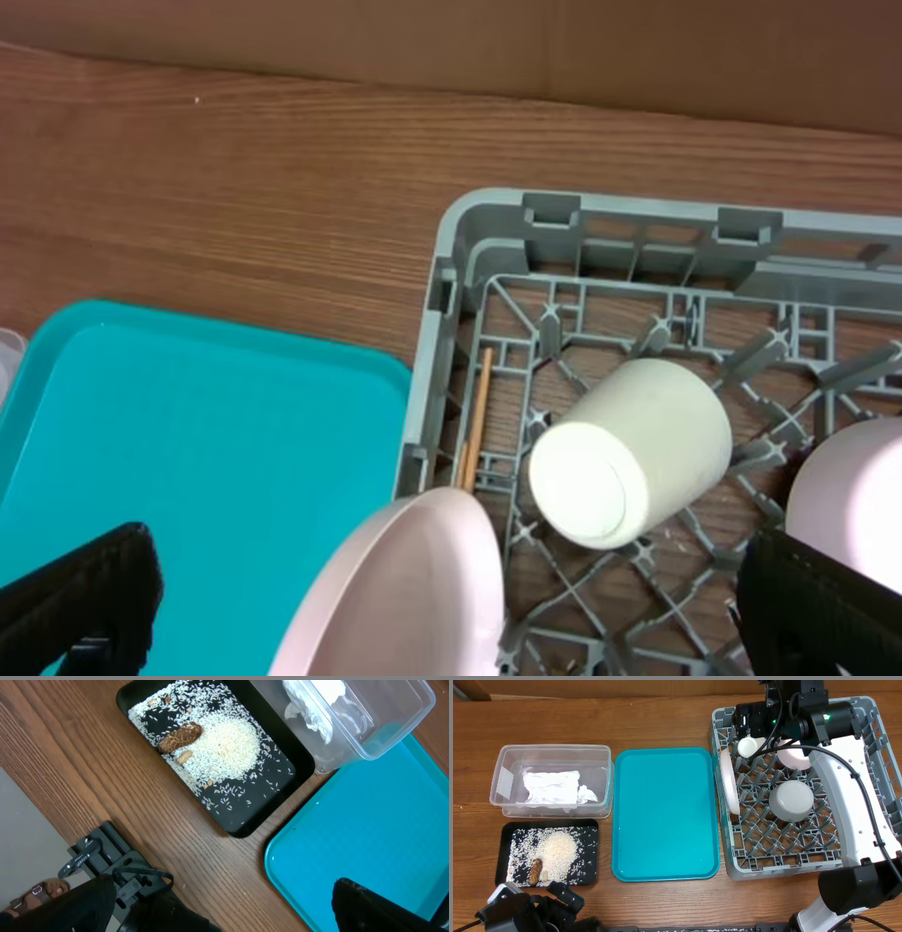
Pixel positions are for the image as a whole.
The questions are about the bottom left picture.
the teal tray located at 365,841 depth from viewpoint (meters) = 0.405
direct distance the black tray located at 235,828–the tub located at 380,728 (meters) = 0.352
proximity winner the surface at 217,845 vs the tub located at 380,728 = surface at 217,845
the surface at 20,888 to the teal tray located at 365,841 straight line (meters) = 0.519
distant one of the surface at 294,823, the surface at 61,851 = surface at 294,823
